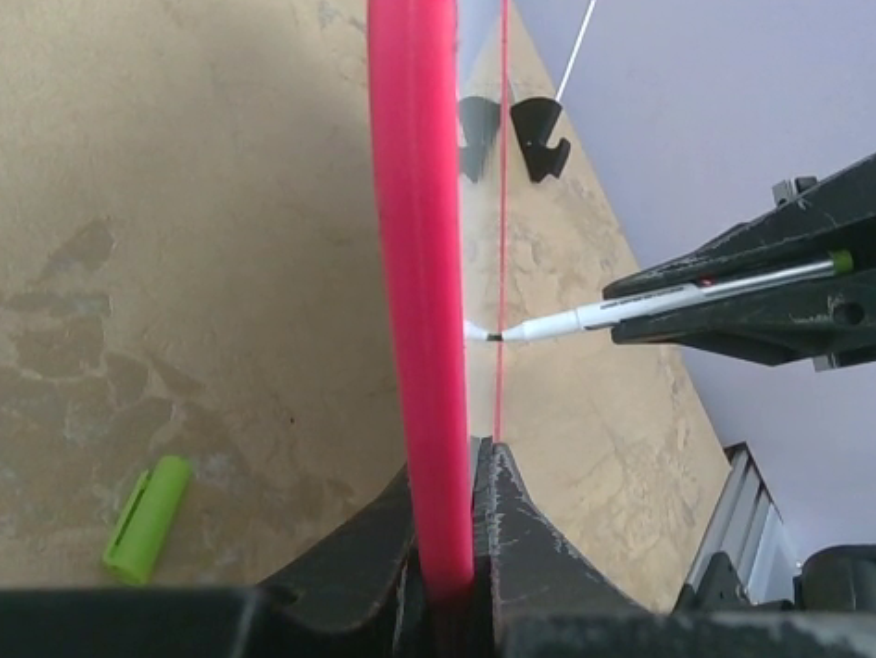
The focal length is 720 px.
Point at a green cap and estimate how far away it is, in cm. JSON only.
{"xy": [141, 531], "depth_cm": 22.4}
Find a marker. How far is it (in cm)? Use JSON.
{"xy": [600, 314], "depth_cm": 26.4}
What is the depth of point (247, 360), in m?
0.290
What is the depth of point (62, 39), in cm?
27.4
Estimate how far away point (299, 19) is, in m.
0.406
